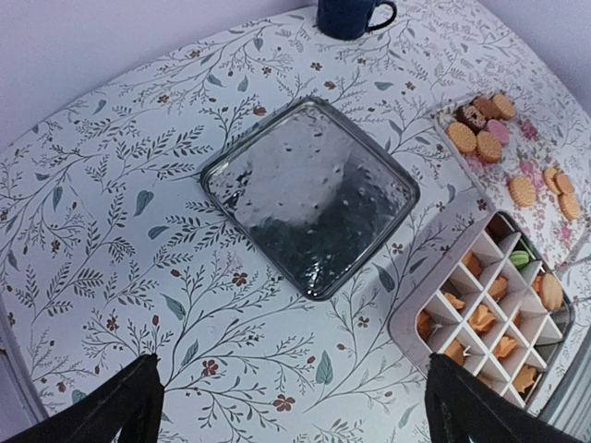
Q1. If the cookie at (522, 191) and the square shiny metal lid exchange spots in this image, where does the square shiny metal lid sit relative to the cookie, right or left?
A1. right

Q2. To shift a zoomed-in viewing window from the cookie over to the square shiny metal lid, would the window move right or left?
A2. left

